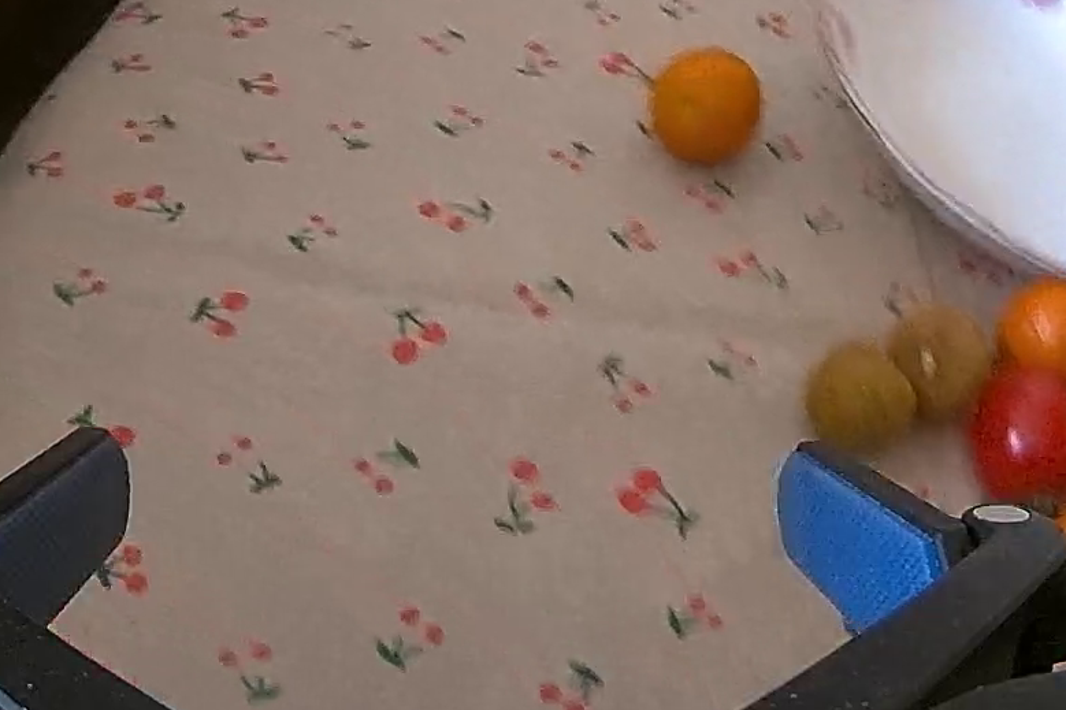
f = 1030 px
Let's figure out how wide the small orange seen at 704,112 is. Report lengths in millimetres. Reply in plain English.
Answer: For the small orange seen at 704,112, the width is 32 mm.
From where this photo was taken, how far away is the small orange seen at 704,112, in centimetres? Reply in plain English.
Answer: The small orange seen at 704,112 lies at roughly 28.0 cm from the camera.
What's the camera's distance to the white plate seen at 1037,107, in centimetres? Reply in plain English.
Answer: The estimated depth of the white plate seen at 1037,107 from the camera is 31.8 cm.
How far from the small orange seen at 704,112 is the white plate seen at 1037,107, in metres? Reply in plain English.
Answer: The distance separating the white plate seen at 1037,107 and the small orange seen at 704,112 is roughly 0.141 m.
